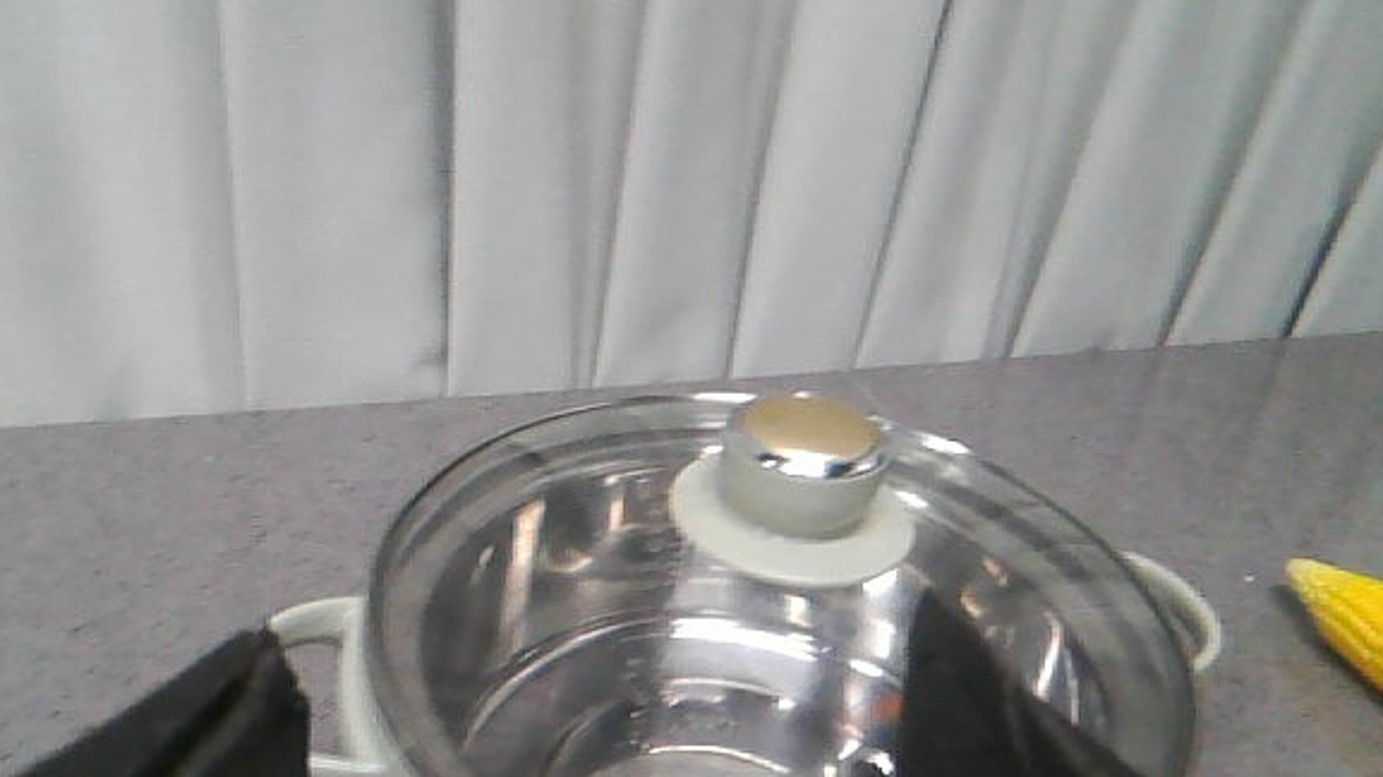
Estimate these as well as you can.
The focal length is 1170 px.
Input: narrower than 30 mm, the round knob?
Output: Nope
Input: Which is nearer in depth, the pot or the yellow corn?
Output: The pot is nearer the lens.
